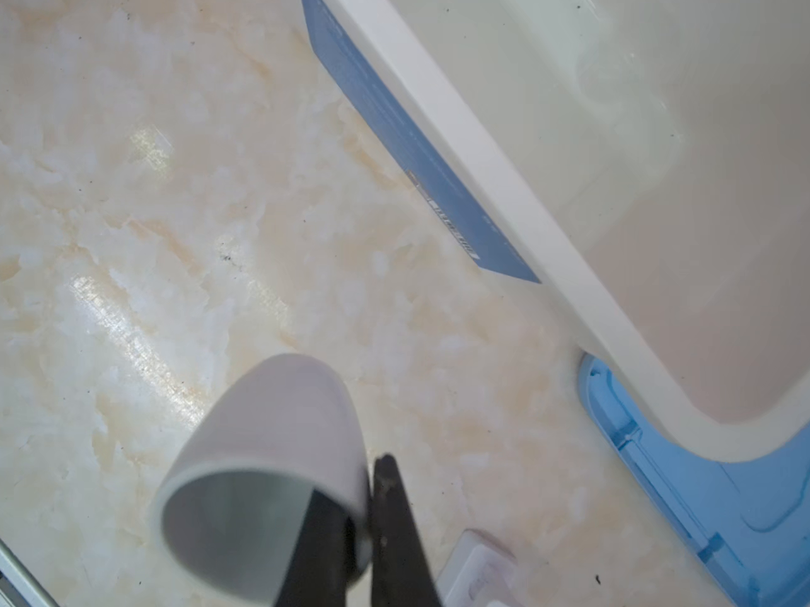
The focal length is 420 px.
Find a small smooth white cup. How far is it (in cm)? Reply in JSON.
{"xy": [275, 446], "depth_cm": 8.1}
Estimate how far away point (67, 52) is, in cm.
29.6
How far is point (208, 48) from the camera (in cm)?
30.3
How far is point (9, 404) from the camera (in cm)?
29.3
